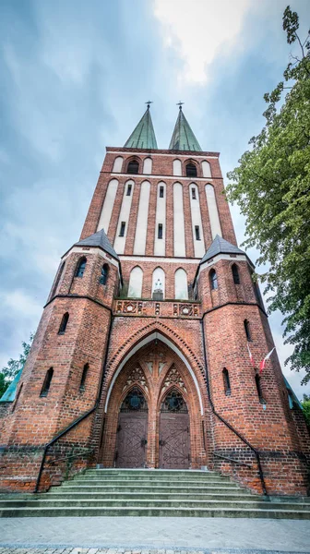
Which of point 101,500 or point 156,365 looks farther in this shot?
point 156,365

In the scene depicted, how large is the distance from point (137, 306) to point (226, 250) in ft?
14.2

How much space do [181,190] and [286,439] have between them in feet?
46.4

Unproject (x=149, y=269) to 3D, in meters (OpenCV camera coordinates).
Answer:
(-0.29, -0.38, 13.03)

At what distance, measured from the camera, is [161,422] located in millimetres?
9953

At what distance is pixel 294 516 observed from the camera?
525 cm

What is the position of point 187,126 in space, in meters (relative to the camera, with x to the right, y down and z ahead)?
(3.25, -14.89, 26.70)

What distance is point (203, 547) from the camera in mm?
3514

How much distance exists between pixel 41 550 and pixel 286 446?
243 inches

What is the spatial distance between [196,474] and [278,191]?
8.31m

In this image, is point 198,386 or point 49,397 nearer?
point 49,397

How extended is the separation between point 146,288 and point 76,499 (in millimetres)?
7964

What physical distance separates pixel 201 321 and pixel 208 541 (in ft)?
23.2

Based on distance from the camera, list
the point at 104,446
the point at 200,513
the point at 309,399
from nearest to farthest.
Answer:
1. the point at 200,513
2. the point at 104,446
3. the point at 309,399

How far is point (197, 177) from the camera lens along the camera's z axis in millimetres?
18000

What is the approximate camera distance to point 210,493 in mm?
5867

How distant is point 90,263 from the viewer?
10602mm

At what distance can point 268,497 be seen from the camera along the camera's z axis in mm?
6223

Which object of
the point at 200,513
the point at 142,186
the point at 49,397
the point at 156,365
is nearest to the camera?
the point at 200,513

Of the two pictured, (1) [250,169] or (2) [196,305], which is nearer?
(1) [250,169]

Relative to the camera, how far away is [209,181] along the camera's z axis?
58.3 feet

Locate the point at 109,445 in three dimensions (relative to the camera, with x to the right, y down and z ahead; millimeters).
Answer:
(-1551, 5718, 9133)

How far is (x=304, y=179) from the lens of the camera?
6262 millimetres
